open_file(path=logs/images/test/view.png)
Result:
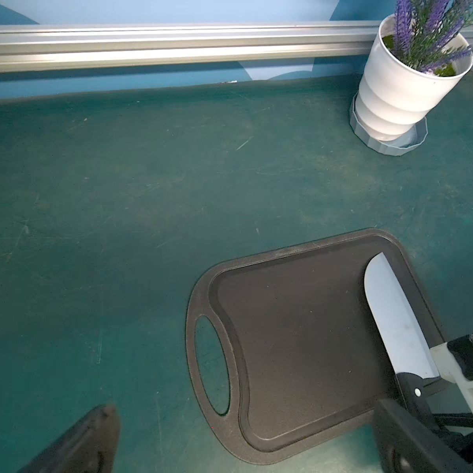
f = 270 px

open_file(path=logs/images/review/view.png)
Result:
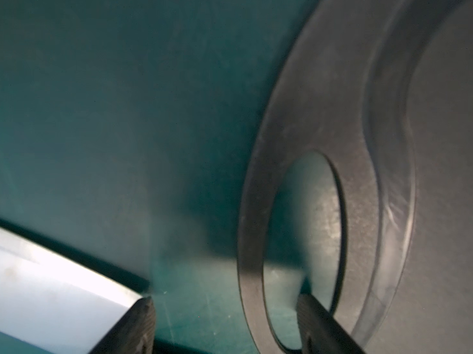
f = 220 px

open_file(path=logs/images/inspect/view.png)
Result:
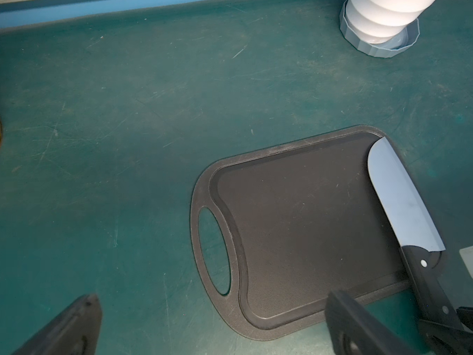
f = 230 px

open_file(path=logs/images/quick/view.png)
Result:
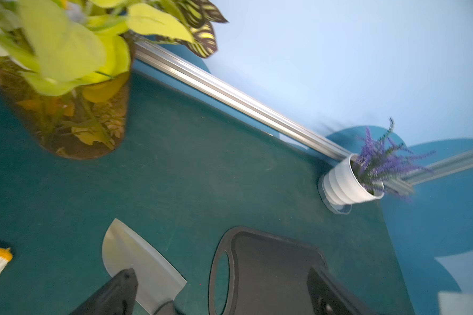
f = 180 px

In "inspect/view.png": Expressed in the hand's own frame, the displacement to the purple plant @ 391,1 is twenty-four centimetres to the right, twelve centimetres up and thirty-one centimetres forward.
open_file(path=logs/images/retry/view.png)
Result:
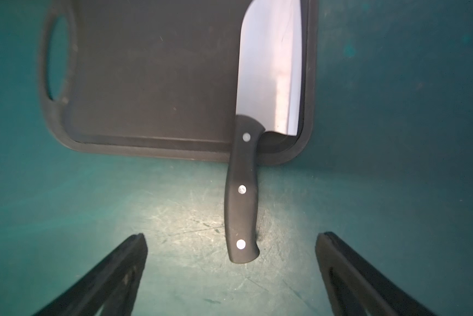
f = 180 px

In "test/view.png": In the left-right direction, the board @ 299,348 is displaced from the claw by six centimetres to the right.
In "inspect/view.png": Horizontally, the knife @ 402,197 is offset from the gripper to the right.
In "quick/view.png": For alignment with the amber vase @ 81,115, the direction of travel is left.
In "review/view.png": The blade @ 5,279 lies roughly eleven centimetres from the fingertips.
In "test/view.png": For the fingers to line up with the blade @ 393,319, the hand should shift eighteen centimetres to the right.
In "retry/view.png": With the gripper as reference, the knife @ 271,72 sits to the right.
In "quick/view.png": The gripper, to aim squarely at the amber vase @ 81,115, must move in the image up.
